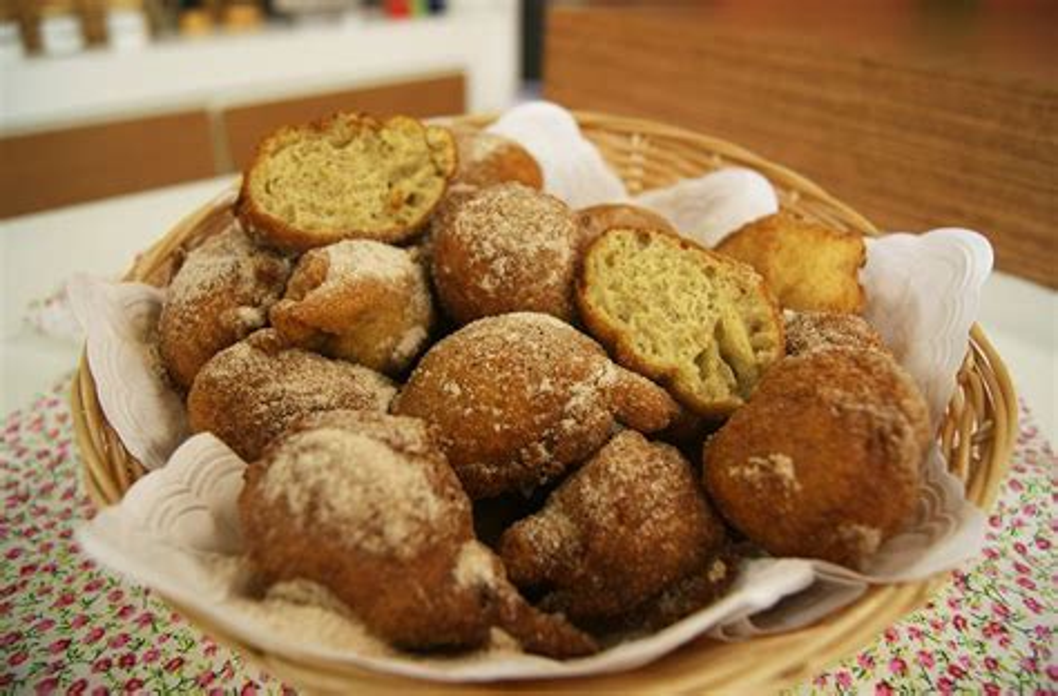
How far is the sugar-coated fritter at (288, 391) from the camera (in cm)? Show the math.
Endpoints: (195, 432), (366, 368)
Actual span ~ 4.9 cm
Span in the image = sqrt((366 - 195)**2 + (432 - 368)**2) = 183 px
Focal length ~ 790 px
Distance = focal length * actual span / span in the image = 790 * 4.9 / 183 = 21.2 cm
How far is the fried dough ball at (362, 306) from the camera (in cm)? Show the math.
Endpoints: (269, 309), (433, 309)
Actual span ~ 4.6 cm
Span in the image = 433 - 269 = 164 px
Distance = focal length * actual span / span in the image = 790 * 4.6 / 164 = 22.2 cm
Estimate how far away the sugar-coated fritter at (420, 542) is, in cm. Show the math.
Endpoints: (248, 469), (594, 649)
Actual span ~ 8.0 cm
Span in the image = sqrt((594 - 248)**2 + (649 - 469)**2) = 390 px
Distance = focal length * actual span / span in the image = 790 * 8.0 / 390 = 16.2 cm
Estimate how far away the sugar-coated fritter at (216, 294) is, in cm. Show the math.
Endpoints: (163, 362), (290, 258)
Actual span ~ 4.9 cm
Span in the image = sqrt((290 - 163)**2 + (362 - 258)**2) = 164 px
Distance = focal length * actual span / span in the image = 790 * 4.9 / 164 = 23.6 cm
